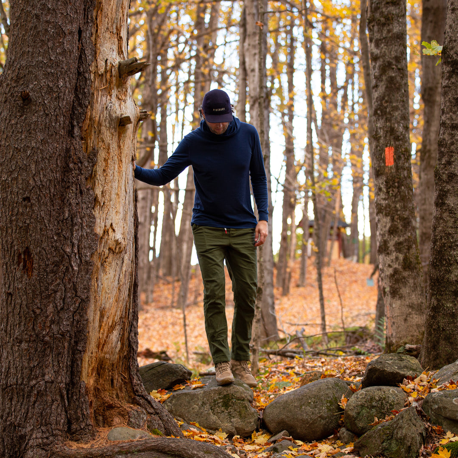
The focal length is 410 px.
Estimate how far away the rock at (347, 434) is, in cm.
311.9
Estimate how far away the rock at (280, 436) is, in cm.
336.9
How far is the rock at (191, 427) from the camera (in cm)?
338.9
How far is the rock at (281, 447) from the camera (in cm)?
316.2
